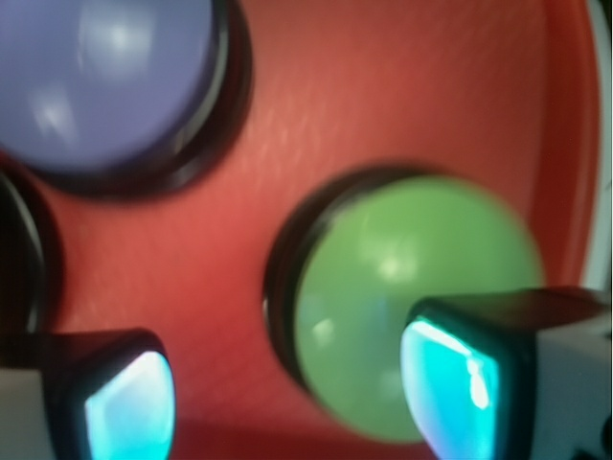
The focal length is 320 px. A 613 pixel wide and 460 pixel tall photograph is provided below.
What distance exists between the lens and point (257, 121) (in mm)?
112

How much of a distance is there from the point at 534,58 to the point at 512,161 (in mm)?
46

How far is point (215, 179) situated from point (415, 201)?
0.067 metres

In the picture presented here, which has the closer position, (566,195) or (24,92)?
(24,92)

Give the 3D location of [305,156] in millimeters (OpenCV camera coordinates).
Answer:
(5, -28, 115)

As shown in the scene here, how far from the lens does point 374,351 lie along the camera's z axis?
82mm

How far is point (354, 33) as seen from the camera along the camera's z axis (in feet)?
0.375

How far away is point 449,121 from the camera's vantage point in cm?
11.9

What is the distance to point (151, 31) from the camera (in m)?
0.079

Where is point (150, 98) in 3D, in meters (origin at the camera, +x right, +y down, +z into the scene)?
(-0.036, -0.035, 0.080)

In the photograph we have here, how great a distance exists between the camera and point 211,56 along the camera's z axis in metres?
0.082

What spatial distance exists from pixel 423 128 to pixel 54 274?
0.144 meters

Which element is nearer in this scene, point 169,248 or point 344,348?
point 344,348

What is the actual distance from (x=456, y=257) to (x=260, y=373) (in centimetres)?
7.9

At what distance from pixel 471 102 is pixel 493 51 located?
0.025 m

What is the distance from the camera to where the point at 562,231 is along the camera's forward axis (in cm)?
11.3

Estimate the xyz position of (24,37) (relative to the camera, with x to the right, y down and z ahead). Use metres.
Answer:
(-0.071, -0.053, 0.074)

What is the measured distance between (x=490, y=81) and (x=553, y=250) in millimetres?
71

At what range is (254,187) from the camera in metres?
0.113

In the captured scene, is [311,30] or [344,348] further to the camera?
[311,30]

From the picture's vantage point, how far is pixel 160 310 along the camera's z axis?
11.2 centimetres
